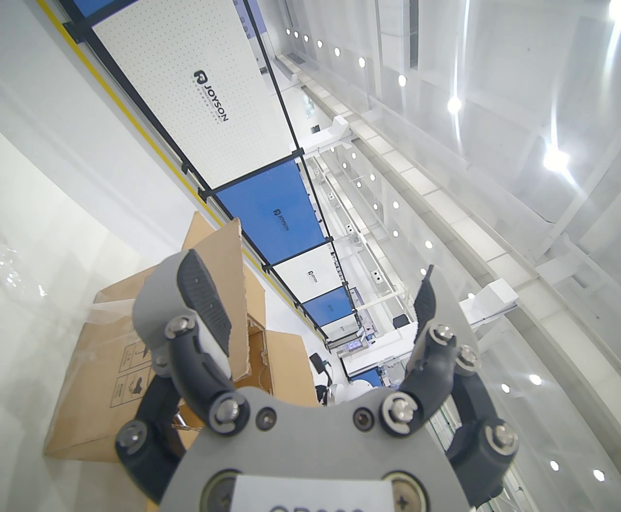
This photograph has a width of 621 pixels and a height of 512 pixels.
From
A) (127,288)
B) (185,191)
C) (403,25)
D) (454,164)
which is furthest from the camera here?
(454,164)

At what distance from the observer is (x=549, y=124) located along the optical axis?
4.976 metres

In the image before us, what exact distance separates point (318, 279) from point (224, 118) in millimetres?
2981

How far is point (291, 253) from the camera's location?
11.815ft

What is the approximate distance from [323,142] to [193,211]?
32.581 feet

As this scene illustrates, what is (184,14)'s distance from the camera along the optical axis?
1438 millimetres

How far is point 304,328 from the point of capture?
504.2 cm

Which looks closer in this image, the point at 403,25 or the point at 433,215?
the point at 403,25

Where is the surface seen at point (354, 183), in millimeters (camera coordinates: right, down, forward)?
(1955, -3746, 11826)

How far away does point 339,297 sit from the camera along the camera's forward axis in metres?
5.150

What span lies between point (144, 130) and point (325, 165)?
35.496 ft

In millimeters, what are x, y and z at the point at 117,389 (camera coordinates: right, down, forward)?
(-218, 145, 238)

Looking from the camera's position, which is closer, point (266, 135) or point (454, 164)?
point (266, 135)

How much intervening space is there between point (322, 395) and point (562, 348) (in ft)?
29.264

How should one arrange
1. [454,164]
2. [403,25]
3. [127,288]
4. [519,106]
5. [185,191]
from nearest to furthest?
[127,288] < [185,191] < [519,106] < [403,25] < [454,164]

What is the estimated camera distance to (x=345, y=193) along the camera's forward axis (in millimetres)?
11639

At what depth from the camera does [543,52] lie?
4.244 meters

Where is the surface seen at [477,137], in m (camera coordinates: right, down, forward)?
(5.171, -3.832, 7.222)

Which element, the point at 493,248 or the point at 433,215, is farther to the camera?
the point at 433,215

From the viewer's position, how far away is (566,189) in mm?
5575

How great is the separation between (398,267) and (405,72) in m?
7.565

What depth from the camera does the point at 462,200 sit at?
29.020 feet

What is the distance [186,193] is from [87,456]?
7.665 feet
